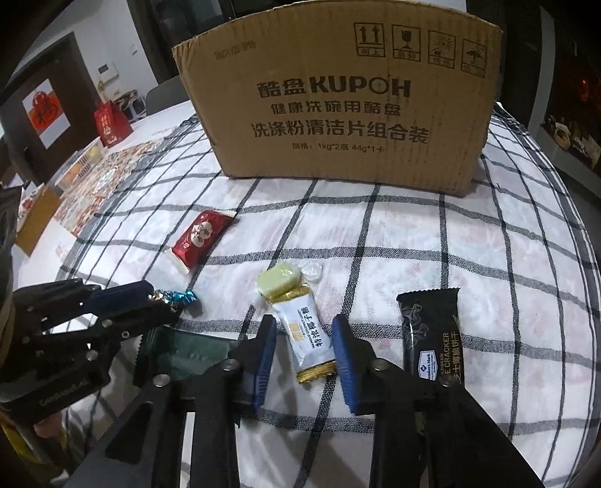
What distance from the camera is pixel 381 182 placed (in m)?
0.18

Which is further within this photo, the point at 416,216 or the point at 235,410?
the point at 416,216

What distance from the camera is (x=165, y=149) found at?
344 millimetres

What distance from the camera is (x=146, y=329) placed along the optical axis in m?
0.12

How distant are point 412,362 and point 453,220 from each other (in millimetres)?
118

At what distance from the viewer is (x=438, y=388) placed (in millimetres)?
65

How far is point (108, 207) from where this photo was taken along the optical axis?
0.28 meters

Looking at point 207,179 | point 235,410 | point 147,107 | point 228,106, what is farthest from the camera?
point 147,107

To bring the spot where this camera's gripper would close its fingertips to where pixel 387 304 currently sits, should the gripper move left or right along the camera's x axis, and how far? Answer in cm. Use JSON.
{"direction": "right", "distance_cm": 4.9}

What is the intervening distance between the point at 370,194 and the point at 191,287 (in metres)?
0.16

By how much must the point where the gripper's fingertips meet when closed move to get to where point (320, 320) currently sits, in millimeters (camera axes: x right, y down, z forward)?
(9, 0, 4)

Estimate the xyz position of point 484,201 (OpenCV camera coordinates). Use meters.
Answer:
(0.165, -0.052, 0.160)

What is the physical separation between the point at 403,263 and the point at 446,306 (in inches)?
1.67

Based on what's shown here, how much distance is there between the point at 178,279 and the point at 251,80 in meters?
0.16

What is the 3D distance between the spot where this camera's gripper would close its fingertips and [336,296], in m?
0.03

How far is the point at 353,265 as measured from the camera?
0.15 meters

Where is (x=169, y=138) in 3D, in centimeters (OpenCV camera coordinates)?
(-28.1, -25.2, 37.7)

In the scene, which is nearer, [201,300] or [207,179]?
[201,300]

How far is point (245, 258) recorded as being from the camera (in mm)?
168

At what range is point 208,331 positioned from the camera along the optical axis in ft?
0.46

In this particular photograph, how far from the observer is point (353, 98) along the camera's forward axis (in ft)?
0.41

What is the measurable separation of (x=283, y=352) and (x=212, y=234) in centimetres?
10.8

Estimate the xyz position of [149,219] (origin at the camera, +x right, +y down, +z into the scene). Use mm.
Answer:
(-180, -46, 224)

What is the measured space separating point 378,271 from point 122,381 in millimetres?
216

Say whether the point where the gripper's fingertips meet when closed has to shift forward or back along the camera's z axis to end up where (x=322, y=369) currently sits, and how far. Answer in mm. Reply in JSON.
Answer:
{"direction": "back", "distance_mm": 19}

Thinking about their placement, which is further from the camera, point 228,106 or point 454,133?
point 228,106

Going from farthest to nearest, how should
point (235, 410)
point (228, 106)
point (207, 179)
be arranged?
point (207, 179)
point (228, 106)
point (235, 410)
